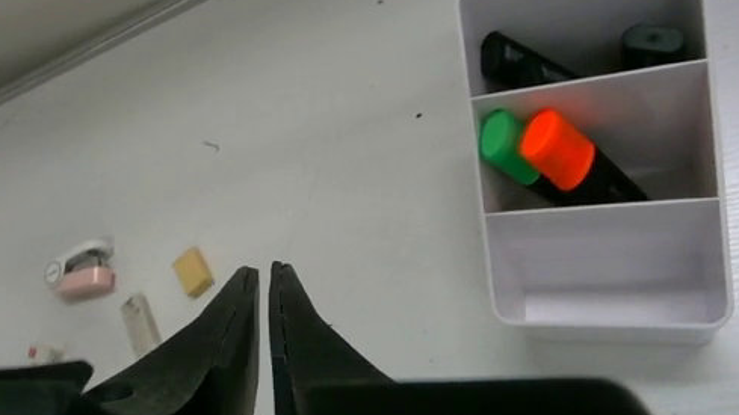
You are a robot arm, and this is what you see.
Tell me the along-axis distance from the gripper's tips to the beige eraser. 0.179 metres
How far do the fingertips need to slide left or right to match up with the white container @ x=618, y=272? right 0.184 metres
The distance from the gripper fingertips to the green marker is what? 0.172 metres
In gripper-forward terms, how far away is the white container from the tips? 0.093 metres
